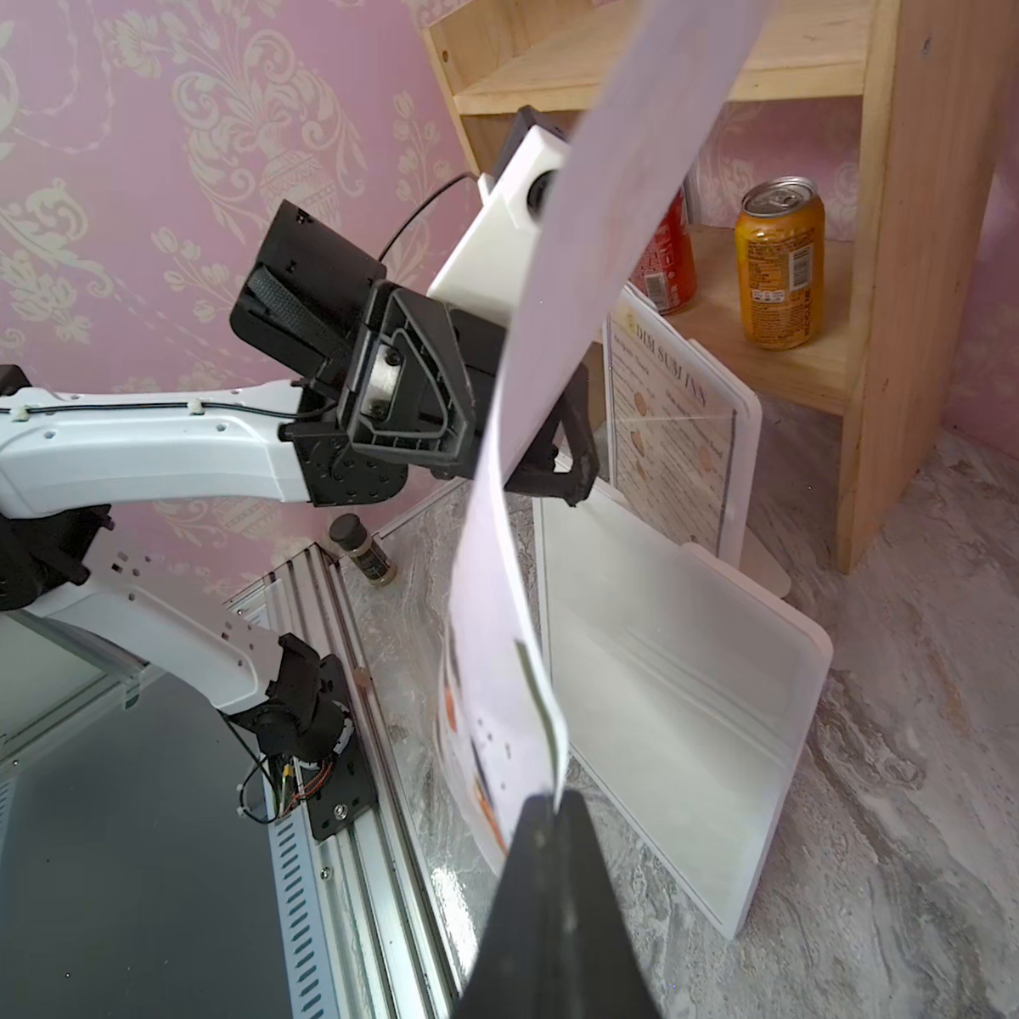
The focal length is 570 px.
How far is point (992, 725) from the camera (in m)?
0.469
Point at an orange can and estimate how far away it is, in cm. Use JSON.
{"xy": [779, 221], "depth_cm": 42.1}
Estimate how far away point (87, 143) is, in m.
0.547
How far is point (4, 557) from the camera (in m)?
0.348
